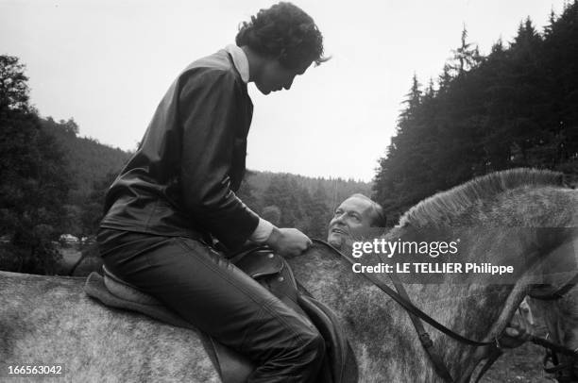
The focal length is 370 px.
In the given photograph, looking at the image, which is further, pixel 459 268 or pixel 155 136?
pixel 459 268

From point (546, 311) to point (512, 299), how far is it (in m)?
2.29

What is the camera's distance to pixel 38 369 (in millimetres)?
2201

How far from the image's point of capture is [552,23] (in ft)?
92.1

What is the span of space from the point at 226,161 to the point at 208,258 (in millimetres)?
557

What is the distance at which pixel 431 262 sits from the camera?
2928 millimetres

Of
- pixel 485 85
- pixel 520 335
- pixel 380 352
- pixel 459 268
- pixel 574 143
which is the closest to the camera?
pixel 380 352

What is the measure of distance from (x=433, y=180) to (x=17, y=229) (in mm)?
31370

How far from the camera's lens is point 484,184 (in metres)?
3.23

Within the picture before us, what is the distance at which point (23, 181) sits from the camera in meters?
25.6

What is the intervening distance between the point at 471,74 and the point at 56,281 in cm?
3816

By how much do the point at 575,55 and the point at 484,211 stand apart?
2843cm

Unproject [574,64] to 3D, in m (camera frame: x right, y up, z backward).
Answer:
(18.19, 8.09, -23.41)

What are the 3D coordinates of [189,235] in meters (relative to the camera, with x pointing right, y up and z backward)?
(-0.58, -0.26, -2.14)

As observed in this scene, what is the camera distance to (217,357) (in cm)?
207

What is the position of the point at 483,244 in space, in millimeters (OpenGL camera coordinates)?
(1585, -436, -3002)

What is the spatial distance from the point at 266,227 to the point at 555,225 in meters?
2.51

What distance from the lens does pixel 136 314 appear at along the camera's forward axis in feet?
7.59

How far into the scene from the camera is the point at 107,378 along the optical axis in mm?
2172

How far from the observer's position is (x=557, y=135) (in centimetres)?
2072

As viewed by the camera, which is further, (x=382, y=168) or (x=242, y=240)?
(x=382, y=168)

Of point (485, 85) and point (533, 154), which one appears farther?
point (485, 85)

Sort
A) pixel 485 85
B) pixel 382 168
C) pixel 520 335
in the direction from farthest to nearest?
pixel 382 168, pixel 485 85, pixel 520 335
